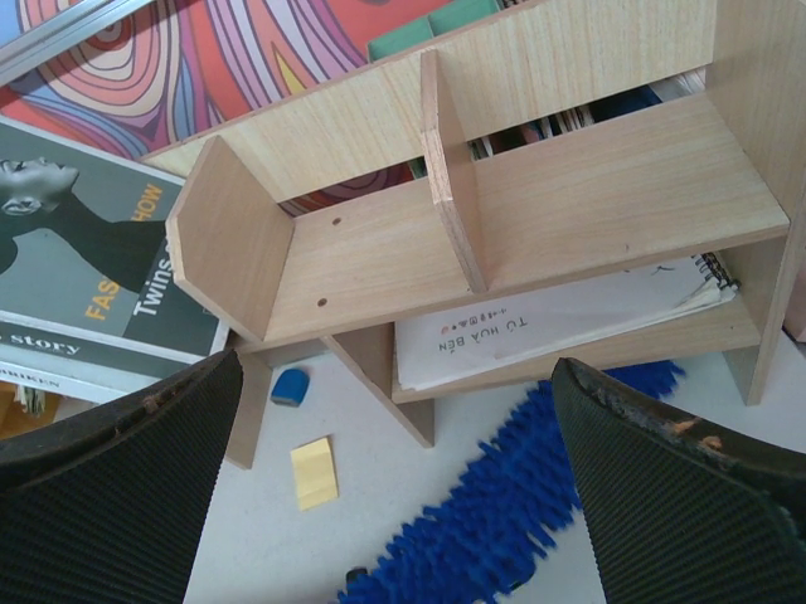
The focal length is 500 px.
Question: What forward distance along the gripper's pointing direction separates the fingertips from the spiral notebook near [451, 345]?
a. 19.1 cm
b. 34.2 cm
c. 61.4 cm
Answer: a.

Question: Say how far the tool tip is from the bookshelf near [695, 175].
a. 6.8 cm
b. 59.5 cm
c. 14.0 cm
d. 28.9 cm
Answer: d.

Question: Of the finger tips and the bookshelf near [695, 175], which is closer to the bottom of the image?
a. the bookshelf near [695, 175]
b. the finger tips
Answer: b.

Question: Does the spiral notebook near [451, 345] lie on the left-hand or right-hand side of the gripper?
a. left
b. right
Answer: b.

